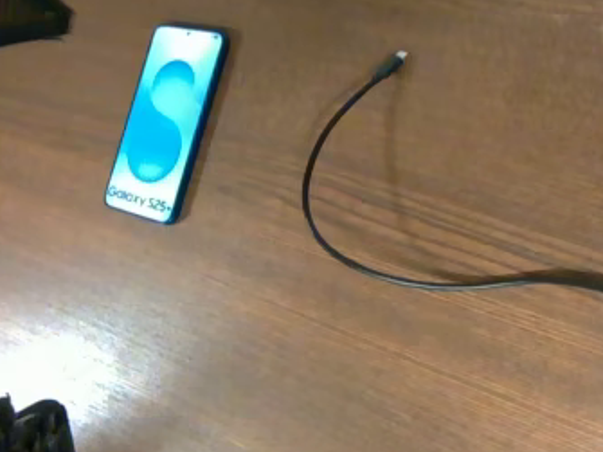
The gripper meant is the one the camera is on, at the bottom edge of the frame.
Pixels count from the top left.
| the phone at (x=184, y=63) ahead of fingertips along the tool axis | 0.41 meters. |
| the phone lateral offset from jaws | Left by 0.14 meters. |
